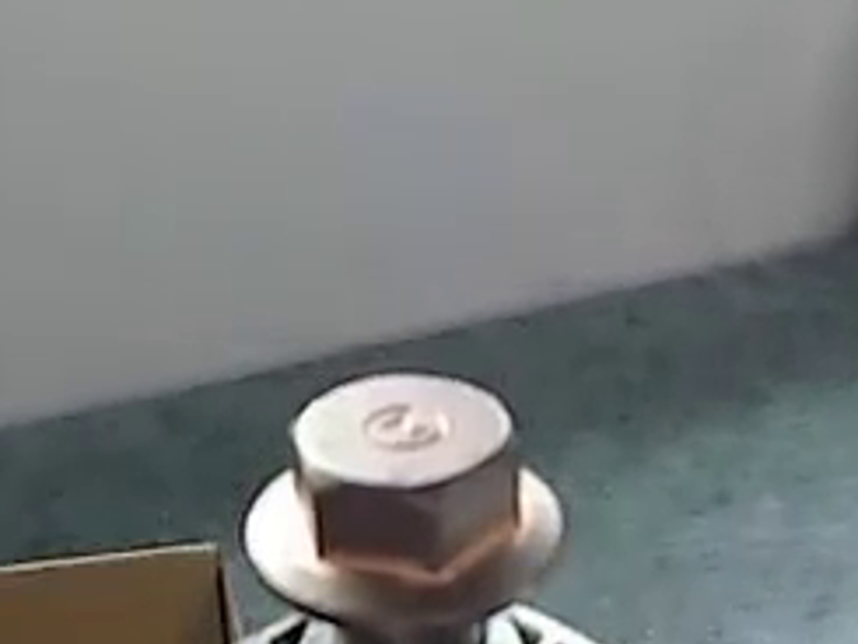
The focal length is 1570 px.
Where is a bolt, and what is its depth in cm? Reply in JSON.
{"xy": [404, 460], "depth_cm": 11.0}
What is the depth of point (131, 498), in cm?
51.7
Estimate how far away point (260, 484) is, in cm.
52.6
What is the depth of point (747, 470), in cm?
54.9
